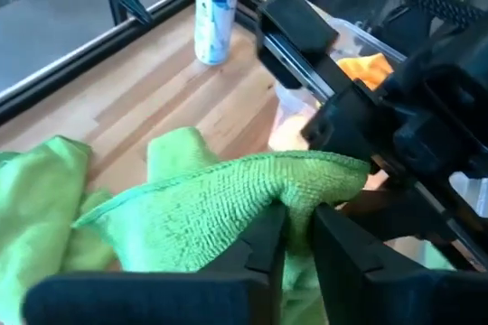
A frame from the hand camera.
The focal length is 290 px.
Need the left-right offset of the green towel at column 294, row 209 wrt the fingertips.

left: 0.3 centimeters

